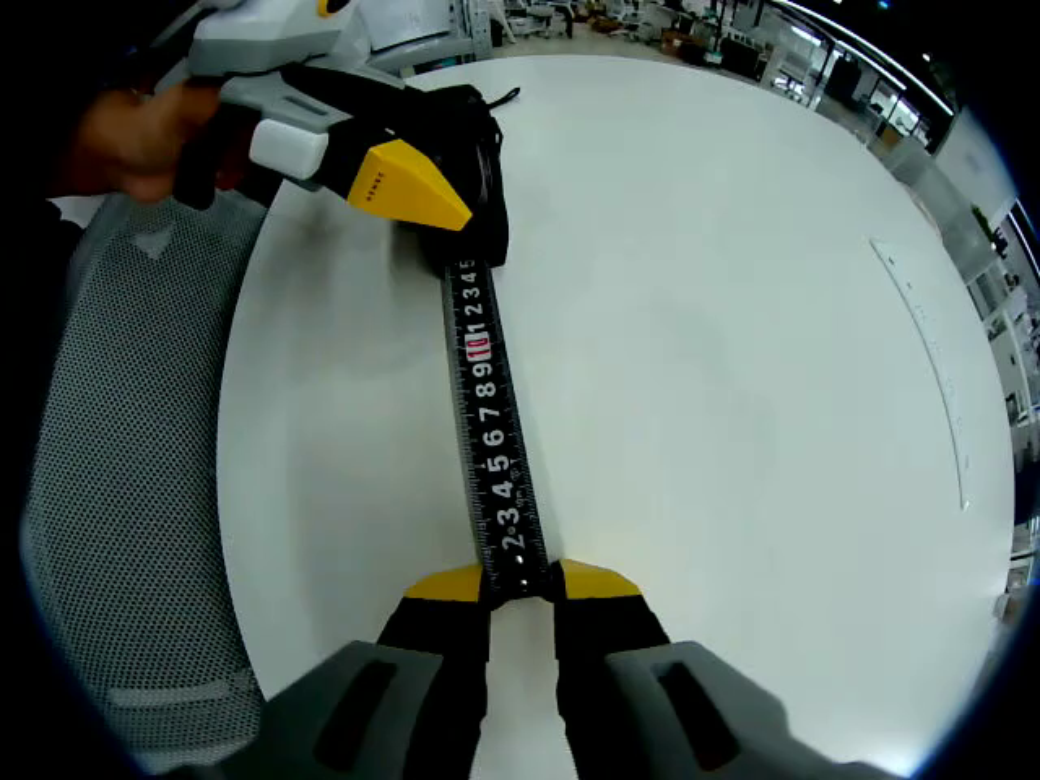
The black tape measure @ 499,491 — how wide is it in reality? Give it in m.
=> 0.023 m
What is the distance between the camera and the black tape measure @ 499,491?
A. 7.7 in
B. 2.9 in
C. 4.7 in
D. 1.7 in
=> C
